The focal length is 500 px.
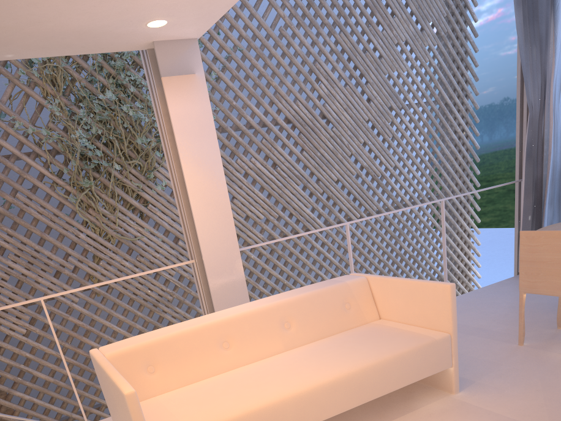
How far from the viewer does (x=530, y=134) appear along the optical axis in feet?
8.95

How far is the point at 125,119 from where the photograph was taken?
3.36m

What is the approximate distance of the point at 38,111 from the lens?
320cm

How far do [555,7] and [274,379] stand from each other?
90.8 inches

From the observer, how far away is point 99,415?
311cm

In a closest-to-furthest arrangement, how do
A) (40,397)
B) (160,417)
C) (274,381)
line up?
(160,417)
(274,381)
(40,397)

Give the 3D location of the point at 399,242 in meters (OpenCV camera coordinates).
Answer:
(1.07, 0.28, 4.75)

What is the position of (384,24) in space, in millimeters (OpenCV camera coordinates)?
(796, -1322, 4674)

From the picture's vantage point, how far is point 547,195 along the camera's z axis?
2793mm

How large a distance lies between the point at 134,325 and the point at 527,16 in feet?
8.62

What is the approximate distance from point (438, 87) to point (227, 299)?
12.2ft

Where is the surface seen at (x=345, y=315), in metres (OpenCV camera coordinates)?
(0.22, 0.34, 1.72)

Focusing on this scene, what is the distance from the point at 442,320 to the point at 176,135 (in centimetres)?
107

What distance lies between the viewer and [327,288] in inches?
68.1

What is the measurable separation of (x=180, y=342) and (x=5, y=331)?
194 cm

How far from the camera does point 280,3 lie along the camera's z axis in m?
5.56

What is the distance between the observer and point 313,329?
1651 millimetres

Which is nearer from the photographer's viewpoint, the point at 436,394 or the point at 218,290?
the point at 436,394

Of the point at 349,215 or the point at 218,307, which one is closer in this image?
the point at 218,307

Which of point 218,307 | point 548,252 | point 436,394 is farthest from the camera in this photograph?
point 218,307

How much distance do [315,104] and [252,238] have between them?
1.10 meters

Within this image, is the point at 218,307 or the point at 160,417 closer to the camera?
the point at 160,417

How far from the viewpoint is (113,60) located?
343 centimetres
